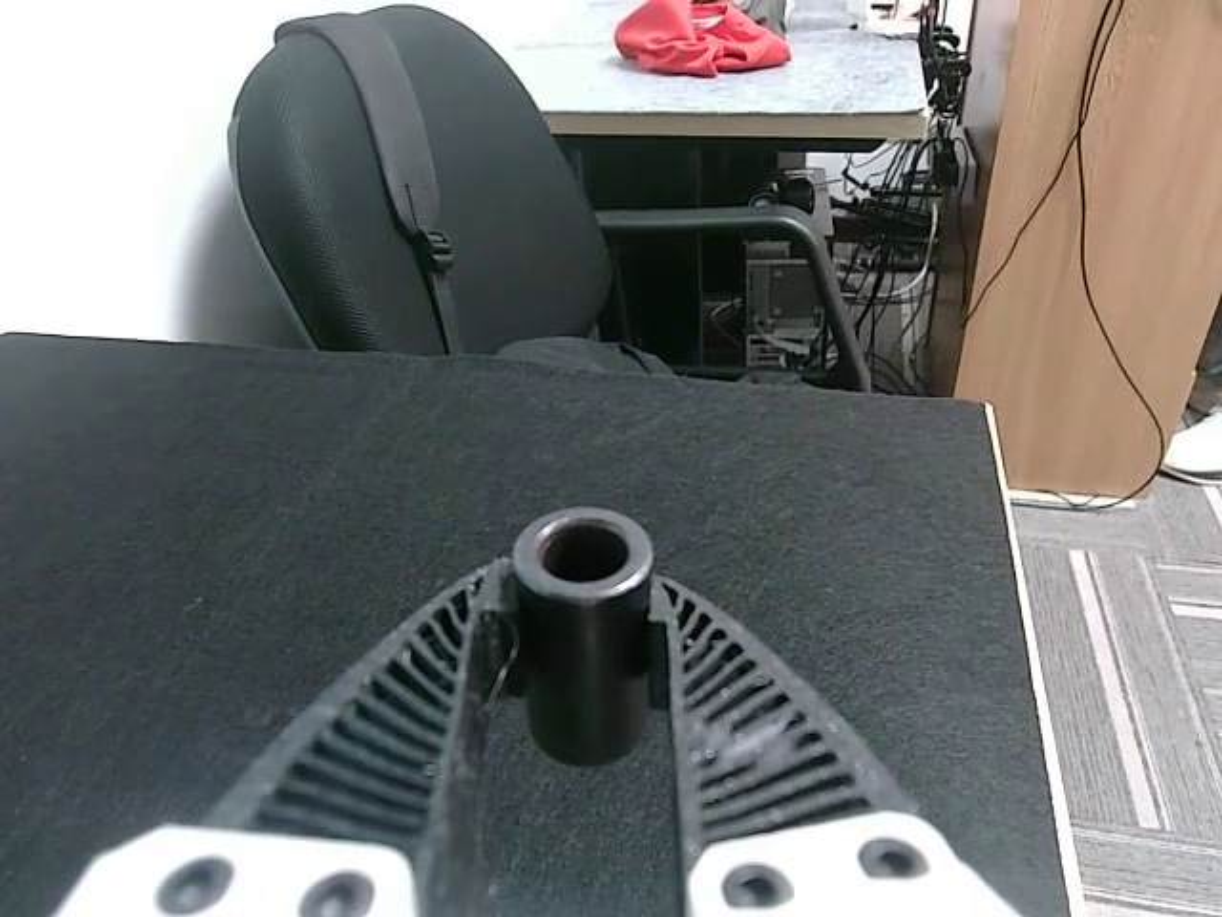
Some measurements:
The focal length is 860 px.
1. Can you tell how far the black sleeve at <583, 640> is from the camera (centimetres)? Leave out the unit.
11.9
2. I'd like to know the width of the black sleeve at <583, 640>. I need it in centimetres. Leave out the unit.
1.8
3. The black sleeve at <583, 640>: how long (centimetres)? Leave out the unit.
4.0
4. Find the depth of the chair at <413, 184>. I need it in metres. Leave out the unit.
0.772
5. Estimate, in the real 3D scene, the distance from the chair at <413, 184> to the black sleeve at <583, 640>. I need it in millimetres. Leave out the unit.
721
